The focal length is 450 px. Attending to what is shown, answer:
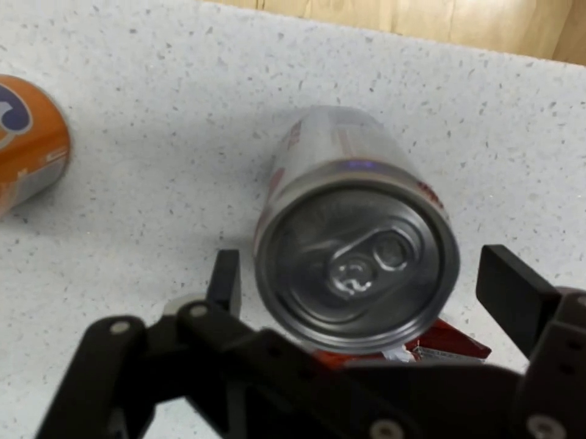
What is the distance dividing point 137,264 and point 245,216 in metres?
0.067

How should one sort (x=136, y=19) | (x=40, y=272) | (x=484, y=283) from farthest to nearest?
(x=40, y=272), (x=136, y=19), (x=484, y=283)

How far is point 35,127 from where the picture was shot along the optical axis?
0.185 metres

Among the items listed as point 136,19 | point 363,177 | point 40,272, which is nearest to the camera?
point 363,177

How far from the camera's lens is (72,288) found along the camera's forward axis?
0.247 metres

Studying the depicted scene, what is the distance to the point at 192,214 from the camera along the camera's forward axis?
0.229 metres

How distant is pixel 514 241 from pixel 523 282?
108mm

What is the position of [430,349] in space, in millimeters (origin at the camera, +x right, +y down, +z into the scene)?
(74, 70, 244)

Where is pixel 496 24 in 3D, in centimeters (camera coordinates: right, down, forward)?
(15.0, -14.4, 33.3)

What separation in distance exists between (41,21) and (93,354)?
16.9 centimetres

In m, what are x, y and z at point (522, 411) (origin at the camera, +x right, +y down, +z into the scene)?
(0.037, 0.031, 0.073)

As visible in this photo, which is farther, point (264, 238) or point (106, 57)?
point (106, 57)

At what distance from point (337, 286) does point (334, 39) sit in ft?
0.395

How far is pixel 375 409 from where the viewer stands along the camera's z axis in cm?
7.4

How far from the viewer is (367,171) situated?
0.379 ft

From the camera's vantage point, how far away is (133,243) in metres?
0.236

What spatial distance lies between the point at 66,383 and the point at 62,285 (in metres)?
0.182

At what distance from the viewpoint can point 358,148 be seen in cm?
13.0

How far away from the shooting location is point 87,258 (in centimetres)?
24.0

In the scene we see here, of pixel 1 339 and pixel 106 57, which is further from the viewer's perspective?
pixel 1 339

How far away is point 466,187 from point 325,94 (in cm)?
8.3

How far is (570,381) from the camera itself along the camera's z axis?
0.265 feet

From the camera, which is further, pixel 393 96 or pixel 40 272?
pixel 40 272
